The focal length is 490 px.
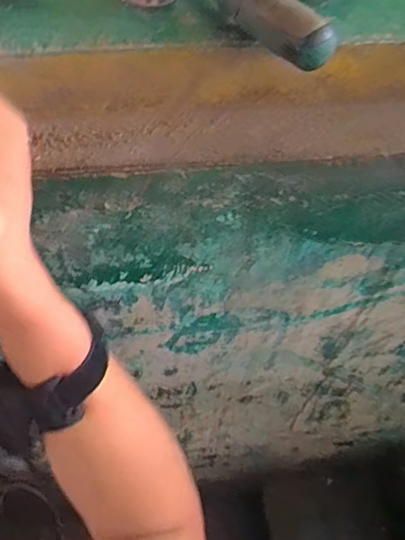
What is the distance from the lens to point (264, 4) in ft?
1.03

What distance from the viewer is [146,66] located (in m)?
0.35

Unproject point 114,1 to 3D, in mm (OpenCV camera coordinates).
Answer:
(-69, -208, 374)

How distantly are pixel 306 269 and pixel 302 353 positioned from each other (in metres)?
0.19

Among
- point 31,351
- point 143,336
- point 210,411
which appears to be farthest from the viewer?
point 210,411

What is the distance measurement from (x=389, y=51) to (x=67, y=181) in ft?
0.85

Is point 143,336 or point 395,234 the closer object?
point 395,234

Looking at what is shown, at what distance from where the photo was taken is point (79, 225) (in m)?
0.39

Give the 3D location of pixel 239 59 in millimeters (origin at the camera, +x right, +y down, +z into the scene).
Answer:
(27, -156, 357)

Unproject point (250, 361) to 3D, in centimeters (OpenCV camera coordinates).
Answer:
(6.1, 11.6, 62.2)

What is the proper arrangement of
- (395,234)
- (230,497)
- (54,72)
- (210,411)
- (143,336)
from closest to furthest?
1. (54,72)
2. (395,234)
3. (143,336)
4. (210,411)
5. (230,497)

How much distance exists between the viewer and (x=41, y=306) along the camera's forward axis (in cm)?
27.6

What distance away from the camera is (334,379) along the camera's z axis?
0.70 metres

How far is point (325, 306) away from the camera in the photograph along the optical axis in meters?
0.53

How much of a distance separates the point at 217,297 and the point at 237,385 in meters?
0.23

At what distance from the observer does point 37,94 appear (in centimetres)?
35.7

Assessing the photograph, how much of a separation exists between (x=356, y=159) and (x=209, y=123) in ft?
0.38

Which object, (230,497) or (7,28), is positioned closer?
(7,28)

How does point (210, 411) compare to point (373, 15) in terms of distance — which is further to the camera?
point (210, 411)

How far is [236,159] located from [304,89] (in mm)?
90

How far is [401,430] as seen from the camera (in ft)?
2.55

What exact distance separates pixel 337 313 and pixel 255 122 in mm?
256

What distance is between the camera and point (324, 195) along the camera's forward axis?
391mm
